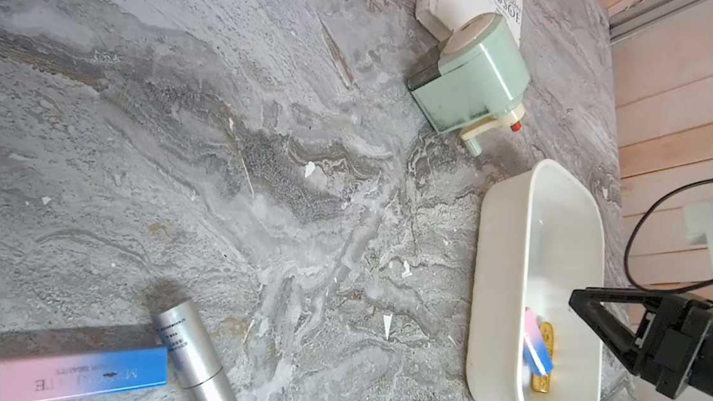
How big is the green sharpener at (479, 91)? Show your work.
True span: about 7.9 cm
Opposite edges: (447, 40), (501, 125)
Apparent span = sqrt((501 - 447)^2 + (125 - 40)^2) = 101 px
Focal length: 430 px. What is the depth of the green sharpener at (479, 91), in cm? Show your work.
Distance = focal length * true span / apparent span = 430 * 7.9 / 101 = 33.6 cm
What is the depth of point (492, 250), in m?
0.405
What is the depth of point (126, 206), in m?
0.230
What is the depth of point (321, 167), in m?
0.315
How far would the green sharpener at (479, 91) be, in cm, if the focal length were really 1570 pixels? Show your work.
Distance = focal length * true span / apparent span = 1570 * 7.9 / 101 = 122.8 cm
